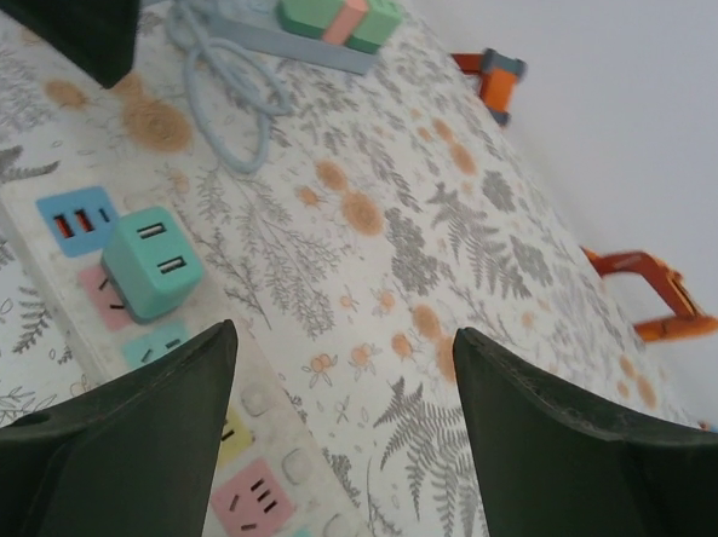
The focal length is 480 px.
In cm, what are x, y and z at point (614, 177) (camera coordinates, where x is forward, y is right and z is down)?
(60.7, 32.4, -11.6)

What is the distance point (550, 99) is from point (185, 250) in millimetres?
558

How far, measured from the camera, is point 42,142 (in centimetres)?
27.5

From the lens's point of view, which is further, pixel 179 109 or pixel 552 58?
pixel 552 58

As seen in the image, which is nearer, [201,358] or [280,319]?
[201,358]

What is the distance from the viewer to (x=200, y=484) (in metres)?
0.11

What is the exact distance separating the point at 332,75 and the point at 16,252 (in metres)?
0.33

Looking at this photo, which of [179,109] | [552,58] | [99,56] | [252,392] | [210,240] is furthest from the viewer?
[552,58]

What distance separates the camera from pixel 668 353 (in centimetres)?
65.1

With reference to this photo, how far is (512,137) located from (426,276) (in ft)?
1.12

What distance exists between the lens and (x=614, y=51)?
55.5 cm

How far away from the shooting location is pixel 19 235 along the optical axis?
22.4 centimetres

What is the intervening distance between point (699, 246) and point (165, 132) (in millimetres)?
605

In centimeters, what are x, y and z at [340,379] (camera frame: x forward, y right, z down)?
(32.9, -1.3, 7.7)

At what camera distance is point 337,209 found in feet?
1.30

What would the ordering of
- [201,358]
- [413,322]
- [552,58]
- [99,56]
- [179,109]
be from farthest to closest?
[552,58] → [413,322] → [179,109] → [99,56] → [201,358]

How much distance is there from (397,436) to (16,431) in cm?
30.0

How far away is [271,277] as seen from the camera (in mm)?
331

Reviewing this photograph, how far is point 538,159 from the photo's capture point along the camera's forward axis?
65.7cm

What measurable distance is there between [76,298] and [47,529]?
0.19 m

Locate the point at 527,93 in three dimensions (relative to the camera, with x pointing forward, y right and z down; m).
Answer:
(0.633, 0.222, -0.231)

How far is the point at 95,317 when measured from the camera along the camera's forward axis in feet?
0.74

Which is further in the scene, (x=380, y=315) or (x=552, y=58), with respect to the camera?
(x=552, y=58)
